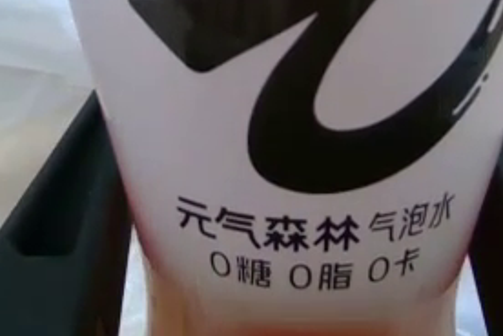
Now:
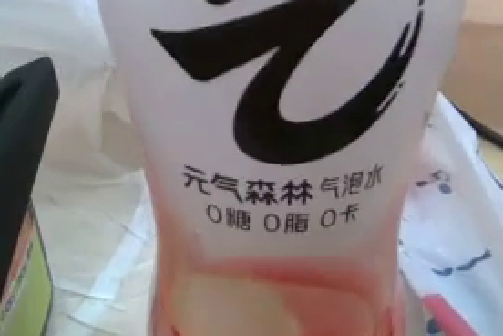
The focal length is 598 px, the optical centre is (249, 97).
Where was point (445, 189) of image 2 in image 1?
hidden
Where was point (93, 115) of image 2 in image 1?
hidden
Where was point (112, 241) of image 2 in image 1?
hidden
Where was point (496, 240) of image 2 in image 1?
out of view
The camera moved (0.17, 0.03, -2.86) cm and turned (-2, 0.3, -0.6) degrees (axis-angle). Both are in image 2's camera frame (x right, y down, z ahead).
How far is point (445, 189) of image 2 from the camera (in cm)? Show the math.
Same point in image 1: hidden, so can't triangulate
Depth ≈ 19.5 cm
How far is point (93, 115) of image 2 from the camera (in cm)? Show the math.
Same point in image 1: hidden, so can't triangulate
Depth ≈ 25.1 cm
